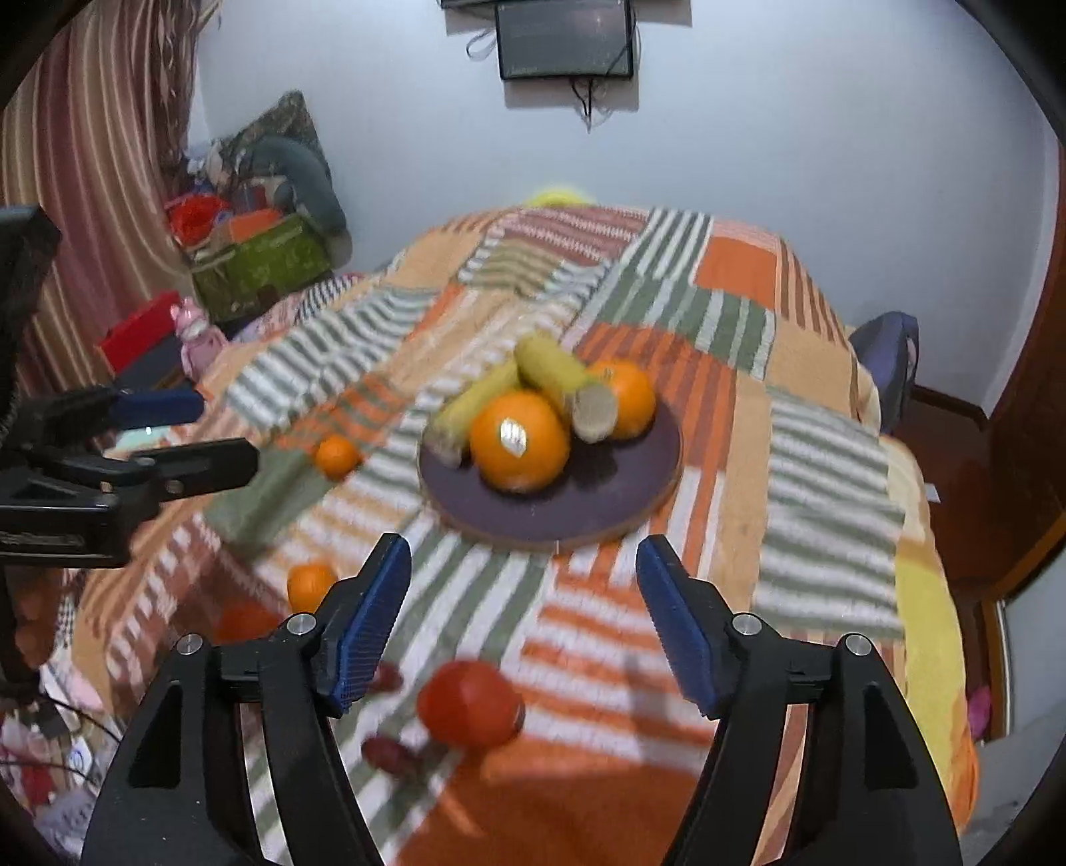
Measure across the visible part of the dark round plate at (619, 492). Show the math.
True span ≈ 17.0 cm
Edge pixels: (426, 497), (682, 470)
Apparent span = √((682 - 426)² + (497 - 470)²) = 257 px
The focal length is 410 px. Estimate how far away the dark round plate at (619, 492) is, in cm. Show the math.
Depth = focal length × true span / apparent span = 410 × 17.0 / 257 = 27.1 cm
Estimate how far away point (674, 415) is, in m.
0.30
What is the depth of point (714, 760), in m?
0.04
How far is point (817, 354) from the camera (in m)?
0.39
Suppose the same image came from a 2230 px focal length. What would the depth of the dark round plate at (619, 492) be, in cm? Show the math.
Depth = focal length × true span / apparent span = 2230 × 17.0 / 257 = 147.5 cm
